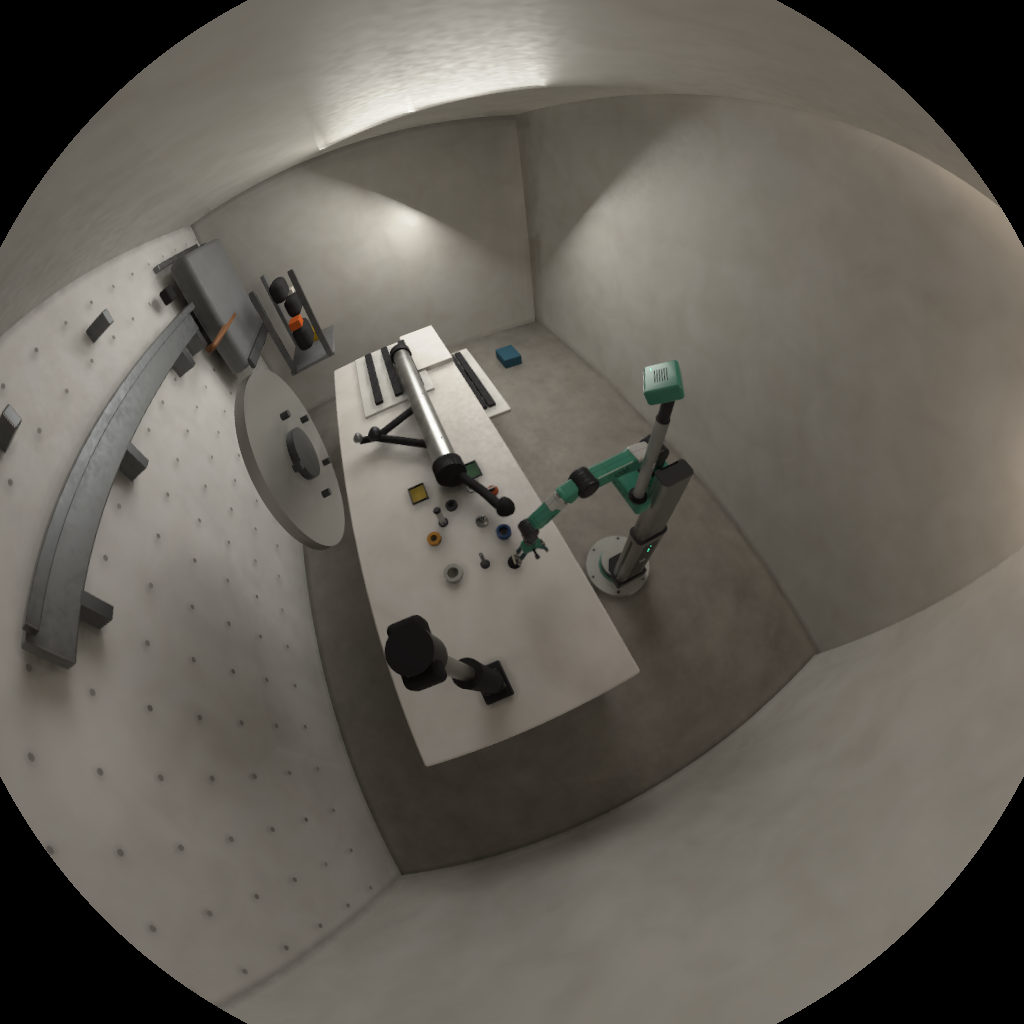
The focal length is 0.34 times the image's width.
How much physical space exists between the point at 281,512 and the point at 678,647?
2.462 m

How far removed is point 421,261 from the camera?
3149 millimetres

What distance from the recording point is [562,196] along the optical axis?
7.935 ft

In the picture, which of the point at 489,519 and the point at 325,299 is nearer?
the point at 489,519

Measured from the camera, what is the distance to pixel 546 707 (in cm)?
137.8

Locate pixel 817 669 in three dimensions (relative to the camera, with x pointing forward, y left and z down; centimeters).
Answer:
(159.2, -215.3, 111.0)

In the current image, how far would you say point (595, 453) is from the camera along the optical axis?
3.071m

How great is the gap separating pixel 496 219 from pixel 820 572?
4669mm

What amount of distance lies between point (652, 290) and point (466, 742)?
3.249m

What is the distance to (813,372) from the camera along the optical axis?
1323 mm

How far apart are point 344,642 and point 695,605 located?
2694 millimetres

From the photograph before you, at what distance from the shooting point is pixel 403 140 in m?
1.882

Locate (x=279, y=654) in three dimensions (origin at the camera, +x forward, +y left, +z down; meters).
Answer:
(1.824, 1.554, 0.952)

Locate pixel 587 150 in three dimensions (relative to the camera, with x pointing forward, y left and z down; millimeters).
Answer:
(1736, -638, -3055)

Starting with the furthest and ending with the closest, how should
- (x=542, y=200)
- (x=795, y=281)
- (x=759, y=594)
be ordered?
(x=542, y=200)
(x=759, y=594)
(x=795, y=281)

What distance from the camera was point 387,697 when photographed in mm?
2141

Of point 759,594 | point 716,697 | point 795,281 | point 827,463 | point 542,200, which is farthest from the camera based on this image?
point 542,200

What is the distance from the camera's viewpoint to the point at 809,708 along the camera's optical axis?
1.227 m

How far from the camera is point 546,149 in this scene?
2.086 metres

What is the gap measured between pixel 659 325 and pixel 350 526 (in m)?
3.206

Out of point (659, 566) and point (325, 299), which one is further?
point (325, 299)

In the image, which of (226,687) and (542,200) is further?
(542,200)

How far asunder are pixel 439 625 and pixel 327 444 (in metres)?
2.939
